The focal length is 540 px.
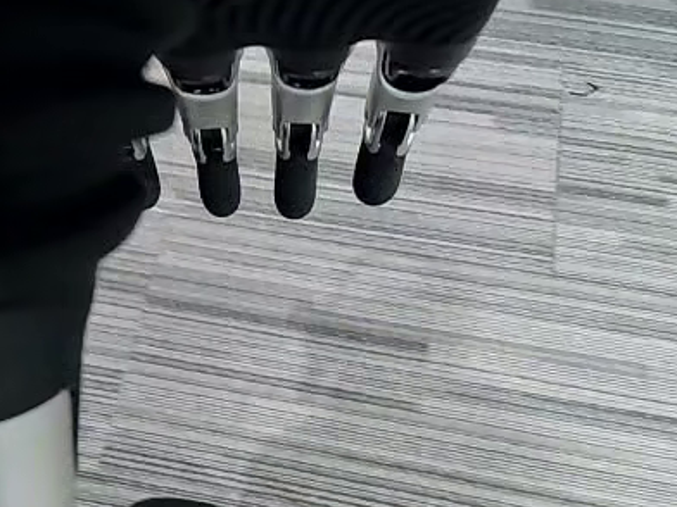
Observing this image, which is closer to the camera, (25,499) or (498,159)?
(25,499)

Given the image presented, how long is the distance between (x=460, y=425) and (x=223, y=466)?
24.4 centimetres

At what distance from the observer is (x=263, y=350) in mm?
570

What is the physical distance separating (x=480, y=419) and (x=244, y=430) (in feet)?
0.79

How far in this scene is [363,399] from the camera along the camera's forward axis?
0.56 m

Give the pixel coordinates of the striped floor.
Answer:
(596, 344)

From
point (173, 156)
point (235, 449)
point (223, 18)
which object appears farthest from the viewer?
point (173, 156)

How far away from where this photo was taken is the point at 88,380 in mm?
537

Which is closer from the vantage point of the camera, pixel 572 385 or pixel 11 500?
pixel 11 500

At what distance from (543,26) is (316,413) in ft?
1.88

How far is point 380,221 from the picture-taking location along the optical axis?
647mm

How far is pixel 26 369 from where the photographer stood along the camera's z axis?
5.6cm

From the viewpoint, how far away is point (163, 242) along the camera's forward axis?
61.2 cm

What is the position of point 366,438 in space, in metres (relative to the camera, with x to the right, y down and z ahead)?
(0.030, 0.188, 0.543)

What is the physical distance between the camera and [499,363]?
1.944 feet

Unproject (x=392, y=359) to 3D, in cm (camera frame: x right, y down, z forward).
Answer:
(5.7, 11.3, 58.1)

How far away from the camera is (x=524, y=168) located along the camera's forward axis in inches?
27.41

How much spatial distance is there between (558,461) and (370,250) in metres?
0.29
